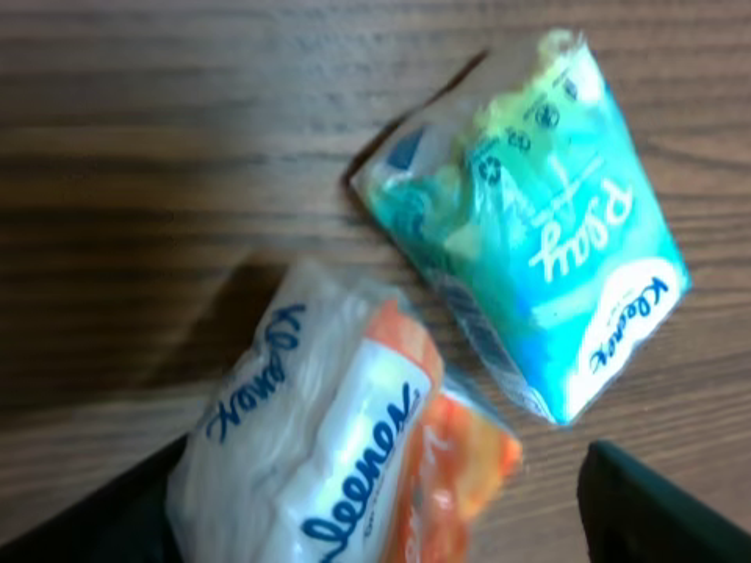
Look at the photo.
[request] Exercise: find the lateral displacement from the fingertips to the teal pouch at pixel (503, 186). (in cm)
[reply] 2.0cm right
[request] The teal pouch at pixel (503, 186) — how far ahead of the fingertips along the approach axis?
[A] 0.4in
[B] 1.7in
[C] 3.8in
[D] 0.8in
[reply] [D] 0.8in
